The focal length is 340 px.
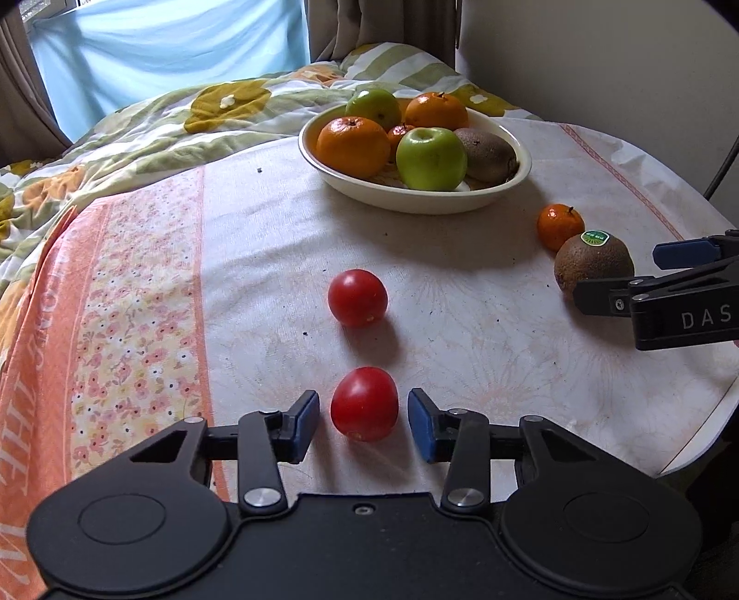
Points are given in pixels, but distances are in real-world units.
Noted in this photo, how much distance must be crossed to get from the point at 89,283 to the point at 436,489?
0.292 meters

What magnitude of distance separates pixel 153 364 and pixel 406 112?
29.6 cm

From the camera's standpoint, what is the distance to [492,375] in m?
0.173

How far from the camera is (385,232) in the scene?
0.773ft

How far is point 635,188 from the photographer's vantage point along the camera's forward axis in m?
0.297

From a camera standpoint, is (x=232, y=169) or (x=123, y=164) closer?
(x=232, y=169)

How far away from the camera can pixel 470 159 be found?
0.796 feet

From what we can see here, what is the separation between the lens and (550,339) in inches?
7.27

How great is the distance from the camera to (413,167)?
0.220 meters

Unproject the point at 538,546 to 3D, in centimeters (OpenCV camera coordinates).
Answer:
(2.9, 3.8, 4.3)

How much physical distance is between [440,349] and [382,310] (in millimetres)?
38

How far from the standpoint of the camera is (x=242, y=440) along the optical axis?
85 mm

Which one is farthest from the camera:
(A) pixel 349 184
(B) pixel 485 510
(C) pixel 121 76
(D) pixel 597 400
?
(C) pixel 121 76

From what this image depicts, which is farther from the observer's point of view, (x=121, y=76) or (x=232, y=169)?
(x=121, y=76)

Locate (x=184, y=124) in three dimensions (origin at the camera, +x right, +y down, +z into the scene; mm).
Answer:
(-495, -538, 738)

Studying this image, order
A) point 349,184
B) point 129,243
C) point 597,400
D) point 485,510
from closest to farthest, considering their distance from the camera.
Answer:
point 485,510 < point 597,400 < point 349,184 < point 129,243

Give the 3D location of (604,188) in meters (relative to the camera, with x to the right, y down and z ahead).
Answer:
(0.261, -0.144, 0.288)

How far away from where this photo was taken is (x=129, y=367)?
0.578 ft

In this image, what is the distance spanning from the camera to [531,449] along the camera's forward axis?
0.252 feet

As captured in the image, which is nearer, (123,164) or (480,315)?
(480,315)

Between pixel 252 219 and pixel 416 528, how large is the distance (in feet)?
0.803

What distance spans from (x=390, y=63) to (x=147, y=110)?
2.638ft

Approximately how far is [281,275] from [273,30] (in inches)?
56.96
